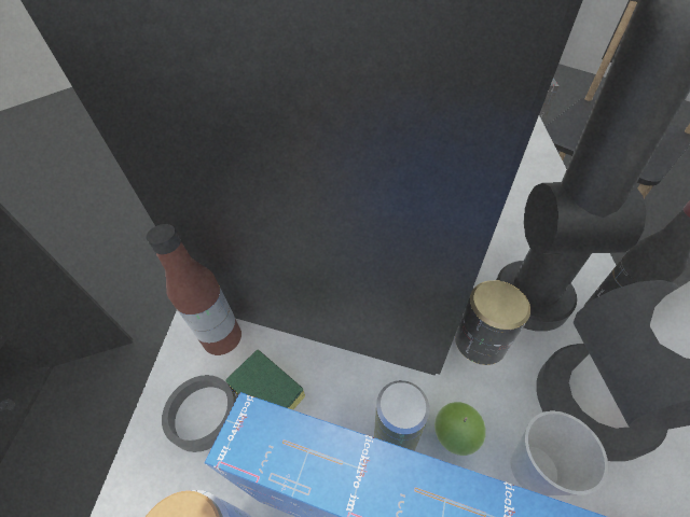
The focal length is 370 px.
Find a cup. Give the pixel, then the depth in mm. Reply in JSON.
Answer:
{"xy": [560, 457], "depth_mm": 437}

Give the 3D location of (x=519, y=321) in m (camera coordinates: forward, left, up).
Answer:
(0.454, -0.212, -0.077)

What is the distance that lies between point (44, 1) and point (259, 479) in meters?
0.389

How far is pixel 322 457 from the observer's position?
28.4cm

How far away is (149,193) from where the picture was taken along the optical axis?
41.8cm

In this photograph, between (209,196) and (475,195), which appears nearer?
(475,195)

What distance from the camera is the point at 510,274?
59.4cm

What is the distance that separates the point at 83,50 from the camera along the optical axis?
0.299 meters

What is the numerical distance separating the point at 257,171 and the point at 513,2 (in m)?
0.229

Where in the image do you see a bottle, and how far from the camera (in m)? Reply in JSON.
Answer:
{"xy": [195, 293], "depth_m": 0.452}

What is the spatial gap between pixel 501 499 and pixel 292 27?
0.346 m

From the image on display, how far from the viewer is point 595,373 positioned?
422mm

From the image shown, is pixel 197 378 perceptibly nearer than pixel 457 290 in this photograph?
No

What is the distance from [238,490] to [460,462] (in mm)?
270

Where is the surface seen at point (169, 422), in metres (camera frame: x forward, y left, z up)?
(0.481, 0.226, -0.212)

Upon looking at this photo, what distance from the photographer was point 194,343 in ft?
1.887

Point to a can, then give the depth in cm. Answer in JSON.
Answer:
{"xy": [401, 414], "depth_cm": 36.6}

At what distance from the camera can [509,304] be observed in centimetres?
47.1

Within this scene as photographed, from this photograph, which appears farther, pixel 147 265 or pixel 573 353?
pixel 147 265

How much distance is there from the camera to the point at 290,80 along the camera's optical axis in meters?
0.262
